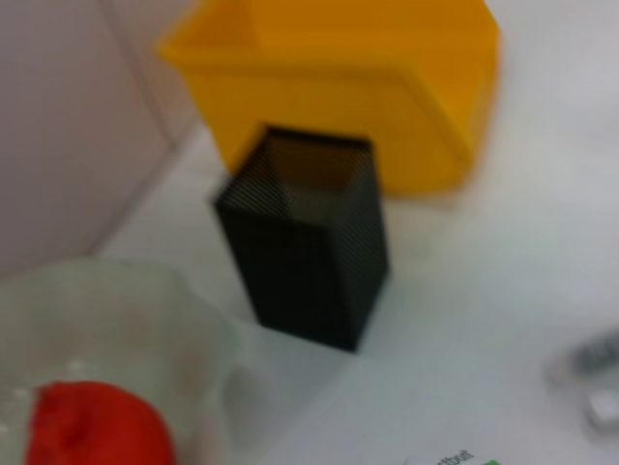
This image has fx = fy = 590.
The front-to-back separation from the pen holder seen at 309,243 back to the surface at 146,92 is 21 centimetres.
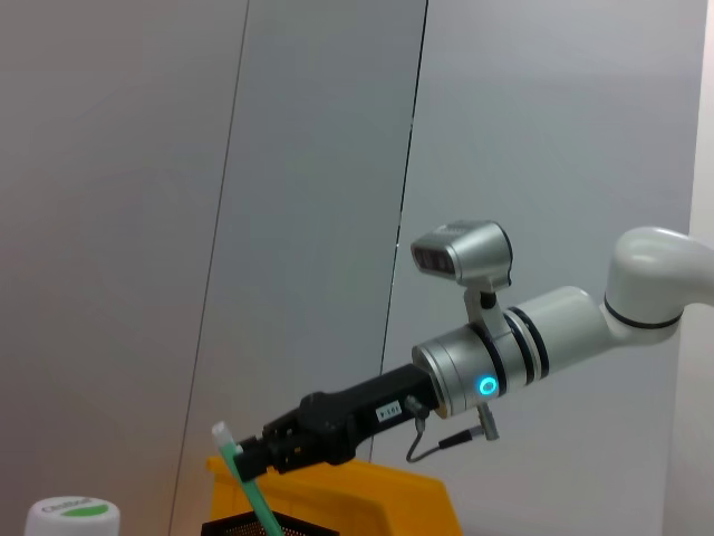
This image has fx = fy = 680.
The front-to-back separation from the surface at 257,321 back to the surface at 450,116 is 27 centimetres.
